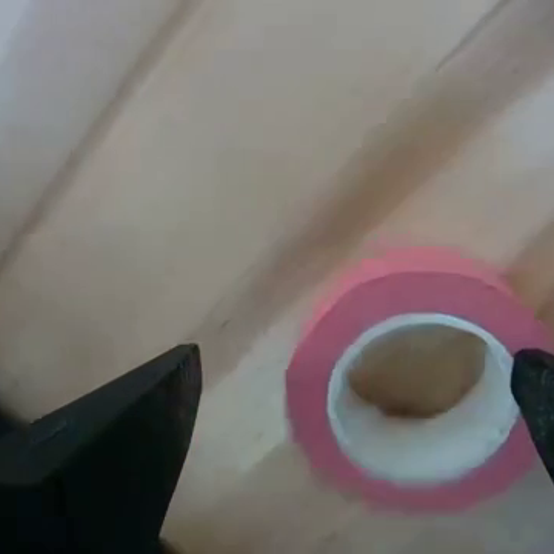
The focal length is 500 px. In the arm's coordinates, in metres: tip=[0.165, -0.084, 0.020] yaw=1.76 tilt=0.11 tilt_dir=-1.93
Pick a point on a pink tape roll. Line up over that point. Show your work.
Pink tape roll: at (413, 387)
Going straight down, the gripper lands at: (363, 357)
Gap right in the image: about 0.014 m
Gap up in the image: about -0.021 m
Image right, in the arm's axes = (cos(yaw), sin(yaw)) = (cos(1.76), sin(1.76)) = (-0.188, 0.982)
Image up, in the arm's axes = (-sin(yaw), cos(yaw)) = (-0.982, -0.188)
Move = gap right * image right + gap up * image up = 0.014 * (-0.188, 0.982) + (-0.021) * (-0.982, -0.188) = (0.018, 0.018) m
Target = tip + move = (0.165, -0.084) + (0.018, 0.018) = (0.183, -0.066) m
Length of the move = sqrt(0.018^2 + 0.018^2) = 0.025 m
Lined up before moving (within 0.02 m)? 0.025 >= 0.02, so no
